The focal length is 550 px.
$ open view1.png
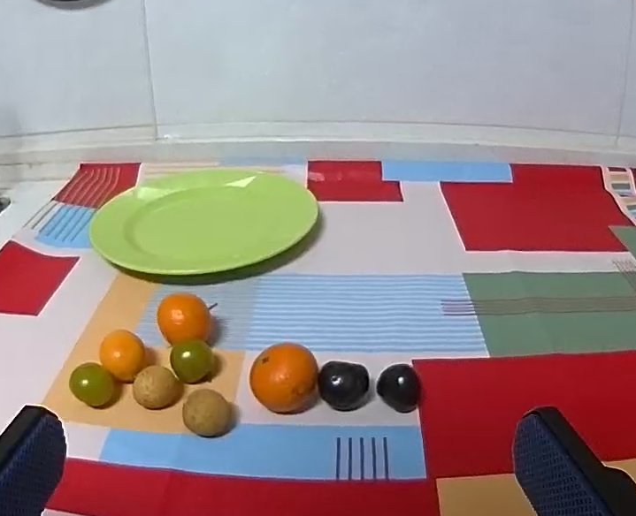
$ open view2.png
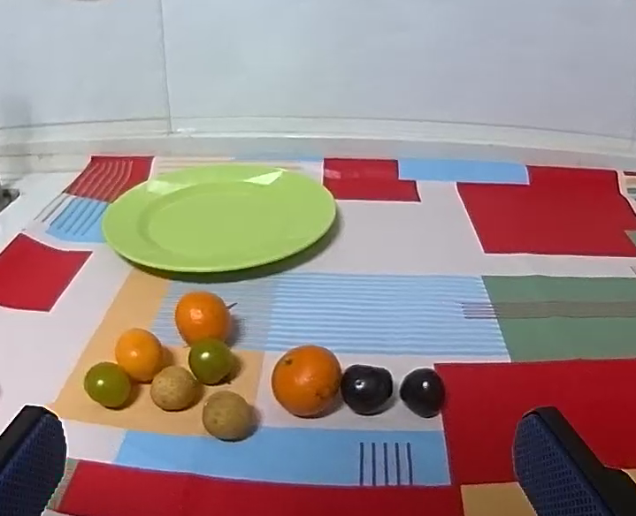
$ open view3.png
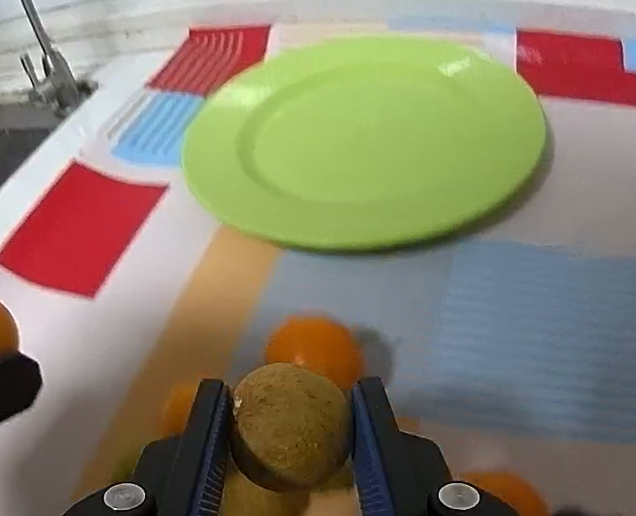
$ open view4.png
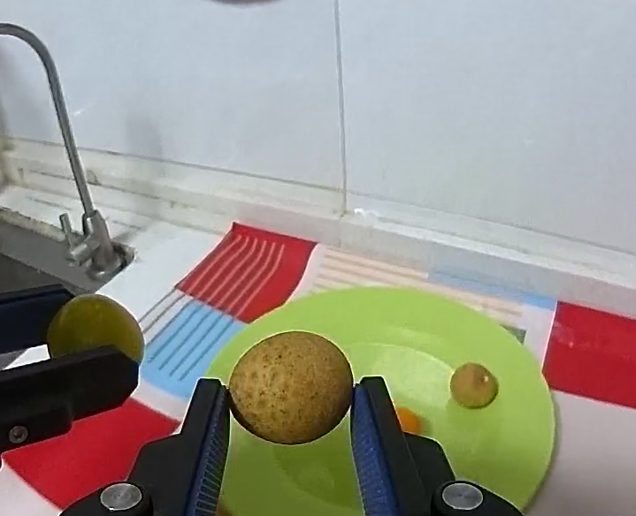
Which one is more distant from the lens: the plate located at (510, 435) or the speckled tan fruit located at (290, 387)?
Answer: The plate.
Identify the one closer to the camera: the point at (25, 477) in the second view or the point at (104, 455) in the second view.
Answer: The point at (25, 477) in the second view.
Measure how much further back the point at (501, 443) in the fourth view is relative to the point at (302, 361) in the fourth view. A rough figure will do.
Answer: 18 centimeters.
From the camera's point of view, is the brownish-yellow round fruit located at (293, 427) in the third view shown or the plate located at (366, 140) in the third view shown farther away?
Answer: The plate.
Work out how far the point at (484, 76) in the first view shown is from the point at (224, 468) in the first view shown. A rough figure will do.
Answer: 51 centimeters.
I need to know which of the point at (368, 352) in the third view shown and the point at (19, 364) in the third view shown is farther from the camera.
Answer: The point at (368, 352) in the third view shown.
